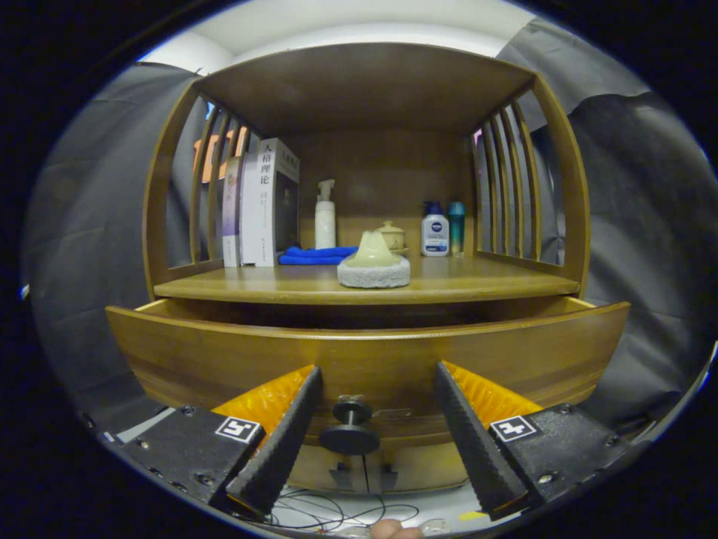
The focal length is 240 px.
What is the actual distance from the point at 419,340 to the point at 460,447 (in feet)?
0.257

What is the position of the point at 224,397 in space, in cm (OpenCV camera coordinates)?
(-11.8, 12.1, 15.0)

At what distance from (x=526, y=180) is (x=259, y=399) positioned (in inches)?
18.43

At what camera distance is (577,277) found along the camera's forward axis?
0.645 feet

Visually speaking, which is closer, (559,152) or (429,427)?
(429,427)

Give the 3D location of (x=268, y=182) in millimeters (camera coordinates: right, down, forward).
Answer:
(-159, -171, 368)

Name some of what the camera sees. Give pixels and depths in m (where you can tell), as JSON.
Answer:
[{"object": "countertop", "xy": [479, 284], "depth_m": 0.219}, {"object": "dark matt knob", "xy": [350, 427]}, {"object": "soft blue cloth", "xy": [314, 253], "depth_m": 0.407}, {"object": "drawer", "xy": [366, 359], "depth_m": 0.138}]

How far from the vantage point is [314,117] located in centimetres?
42.3

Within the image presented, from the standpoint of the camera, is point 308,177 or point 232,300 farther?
point 308,177

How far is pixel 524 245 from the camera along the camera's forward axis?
0.331m

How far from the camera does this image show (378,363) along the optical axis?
0.453ft

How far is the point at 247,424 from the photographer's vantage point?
66 millimetres

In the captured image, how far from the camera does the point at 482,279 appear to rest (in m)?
0.244

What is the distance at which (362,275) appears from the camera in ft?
0.714

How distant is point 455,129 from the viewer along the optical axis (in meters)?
0.451

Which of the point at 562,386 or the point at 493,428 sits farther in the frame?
the point at 562,386

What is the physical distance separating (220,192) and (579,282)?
58.7cm

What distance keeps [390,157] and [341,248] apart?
0.972 ft
